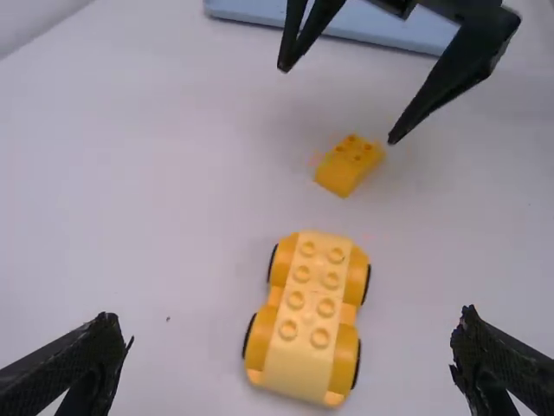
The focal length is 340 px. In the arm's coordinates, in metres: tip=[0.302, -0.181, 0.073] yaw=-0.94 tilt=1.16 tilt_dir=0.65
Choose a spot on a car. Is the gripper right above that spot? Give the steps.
Car: pixel (309, 325)
Where the gripper would land: (295, 402)
Error right in the picture ≈ 0.009 m
Error up in the picture ≈ 0.031 m
Picture right, in the arm's axes = (cos(yaw), sin(yaw)) = (cos(-0.94), sin(-0.94)) = (0.590, -0.808)
Picture up, in the arm's axes = (-sin(yaw), cos(yaw)) = (0.808, 0.590)
Move = error right * picture right + error up * picture up = 0.009 * (0.590, -0.808) + 0.031 * (0.808, 0.590) = (0.030, 0.011) m
Goal = tip + move = (0.302, -0.181) + (0.030, 0.011) = (0.332, -0.170) m
Length of the move = sqrt(0.030^2 + 0.011^2) = 0.032 m
Lined up (within 0.02 m)? 0.032 >= 0.02, so no
